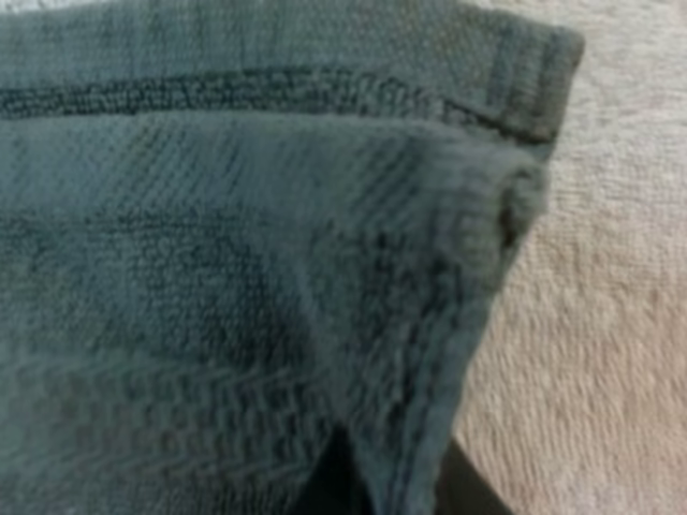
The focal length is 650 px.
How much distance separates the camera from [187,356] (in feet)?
0.450

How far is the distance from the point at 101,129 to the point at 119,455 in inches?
2.68

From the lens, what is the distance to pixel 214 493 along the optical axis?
0.140m

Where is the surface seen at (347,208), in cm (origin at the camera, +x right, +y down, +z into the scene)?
(-0.1, -1.1, 11.9)

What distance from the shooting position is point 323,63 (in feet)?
0.416

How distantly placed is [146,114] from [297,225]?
40mm

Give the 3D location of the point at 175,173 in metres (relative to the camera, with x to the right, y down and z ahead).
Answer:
(-0.035, -0.019, 0.130)

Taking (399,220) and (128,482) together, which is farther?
(128,482)

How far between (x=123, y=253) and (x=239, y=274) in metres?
0.024

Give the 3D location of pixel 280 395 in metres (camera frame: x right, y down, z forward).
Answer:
(-0.015, 0.026, 0.135)

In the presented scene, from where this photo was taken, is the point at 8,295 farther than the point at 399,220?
Yes

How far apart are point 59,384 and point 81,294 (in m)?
0.019

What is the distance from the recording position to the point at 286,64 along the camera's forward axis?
0.128 m

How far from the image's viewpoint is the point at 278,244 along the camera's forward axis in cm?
12.8

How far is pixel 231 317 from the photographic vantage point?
13.5cm

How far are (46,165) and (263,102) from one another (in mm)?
46

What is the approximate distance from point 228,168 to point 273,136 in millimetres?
11

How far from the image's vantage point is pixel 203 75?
5.15 inches

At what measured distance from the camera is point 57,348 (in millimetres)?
141

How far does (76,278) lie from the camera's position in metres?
0.140

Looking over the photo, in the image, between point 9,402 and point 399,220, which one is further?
point 9,402
